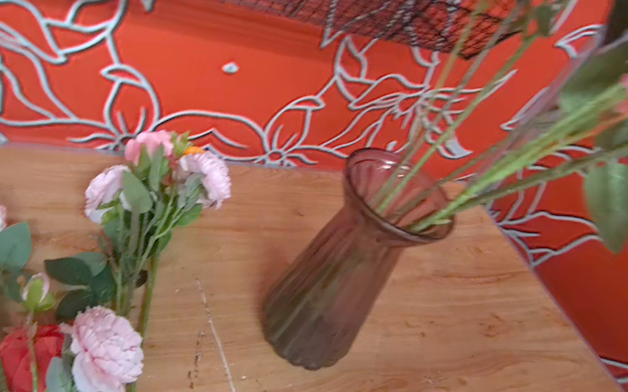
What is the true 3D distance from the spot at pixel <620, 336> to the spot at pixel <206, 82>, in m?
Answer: 0.721
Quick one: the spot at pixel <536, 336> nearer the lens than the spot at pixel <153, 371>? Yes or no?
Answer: no
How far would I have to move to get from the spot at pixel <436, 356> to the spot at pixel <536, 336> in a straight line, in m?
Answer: 0.193
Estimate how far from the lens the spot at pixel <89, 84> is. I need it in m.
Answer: 0.492
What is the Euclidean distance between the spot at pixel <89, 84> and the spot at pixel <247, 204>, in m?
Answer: 0.255
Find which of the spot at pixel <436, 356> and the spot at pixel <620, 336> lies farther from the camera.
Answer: spot at pixel <620, 336>
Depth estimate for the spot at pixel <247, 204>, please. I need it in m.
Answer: 0.589
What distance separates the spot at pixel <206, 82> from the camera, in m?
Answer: 0.555
